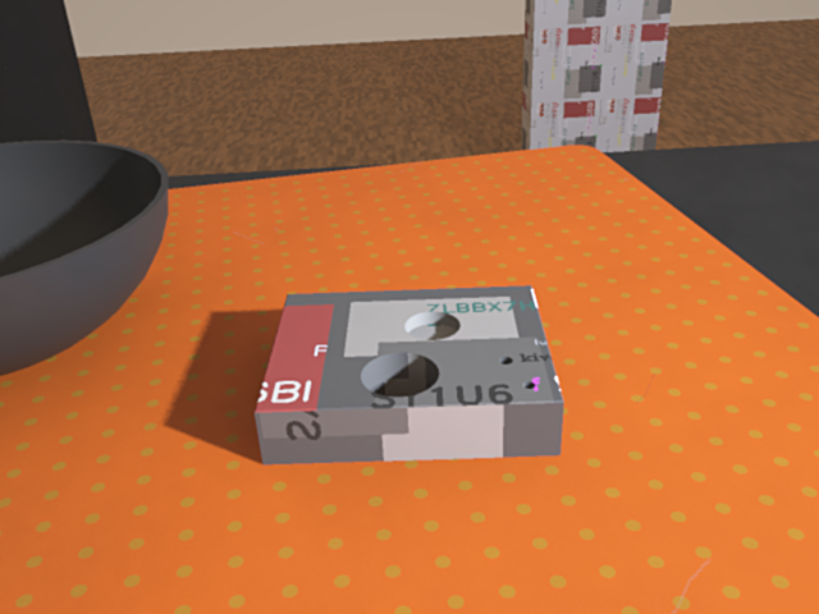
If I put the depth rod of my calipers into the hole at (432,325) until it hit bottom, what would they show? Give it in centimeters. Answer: 0.5
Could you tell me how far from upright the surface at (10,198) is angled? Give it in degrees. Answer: 29
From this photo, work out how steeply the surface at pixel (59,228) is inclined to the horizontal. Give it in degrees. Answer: 46
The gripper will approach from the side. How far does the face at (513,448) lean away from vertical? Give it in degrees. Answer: 0
